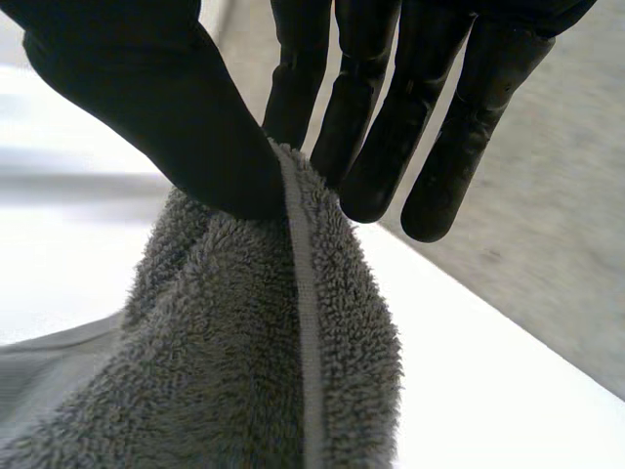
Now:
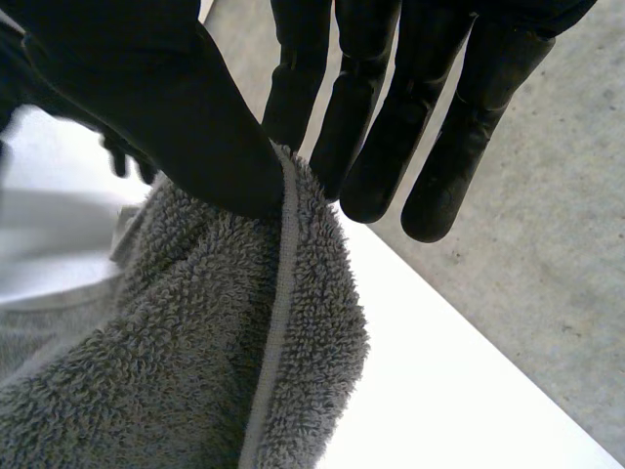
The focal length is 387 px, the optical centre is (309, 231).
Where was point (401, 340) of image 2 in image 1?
[444, 350]
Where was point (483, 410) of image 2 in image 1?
[548, 421]
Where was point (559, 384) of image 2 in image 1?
out of view
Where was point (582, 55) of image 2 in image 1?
[601, 23]
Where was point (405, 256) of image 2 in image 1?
[439, 261]
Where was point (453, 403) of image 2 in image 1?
[511, 414]
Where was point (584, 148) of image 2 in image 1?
[619, 120]
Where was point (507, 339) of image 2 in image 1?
[563, 339]
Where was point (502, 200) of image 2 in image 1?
[535, 189]
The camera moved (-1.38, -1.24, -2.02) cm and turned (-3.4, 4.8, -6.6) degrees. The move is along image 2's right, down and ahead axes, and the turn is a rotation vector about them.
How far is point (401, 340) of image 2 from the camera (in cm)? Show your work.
In image 1: (444, 350)
Lens distortion: small
With the camera's turn undone = (444, 350) rotated by (3.4, -4.8, 6.6) degrees = (394, 335)
Disparity in x = 394 - 401 = -7 px, too small to triangulate
Depth by eye ≈ 54.4 cm
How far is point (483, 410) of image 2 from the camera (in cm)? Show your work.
In image 1: (548, 421)
Lens distortion: small
With the camera's turn undone = (548, 421) rotated by (3.4, -4.8, 6.6) degrees = (480, 408)
Disparity in x = 480 - 483 = -3 px, too small to triangulate
Depth by eye ≈ 52.7 cm
